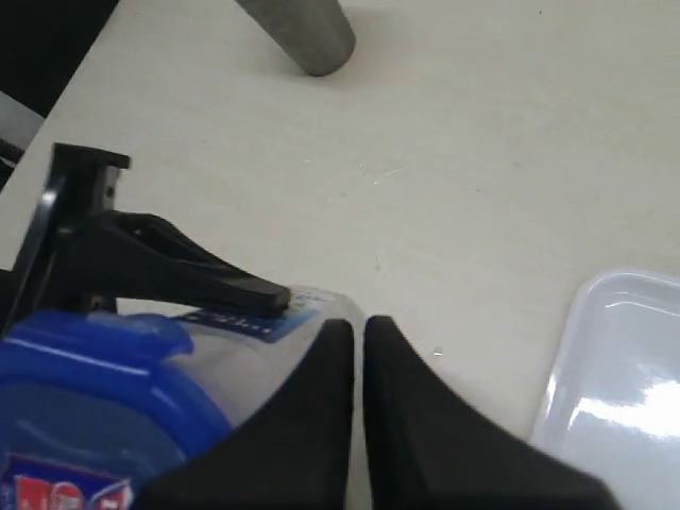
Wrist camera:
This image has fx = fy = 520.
The range offset of point (124, 131) beyond the white tray near (616, 372) is 28.8cm.
In the comparison between point (546, 436) and the cup near (303, 32), the closer to the camera is point (546, 436).
From the viewpoint of this photo, point (328, 398) is 8.0cm away.
The range offset of point (594, 409) beyond point (277, 460) is 25.6cm.
Given point (91, 66) and point (403, 403), the farther one from the lens is point (91, 66).
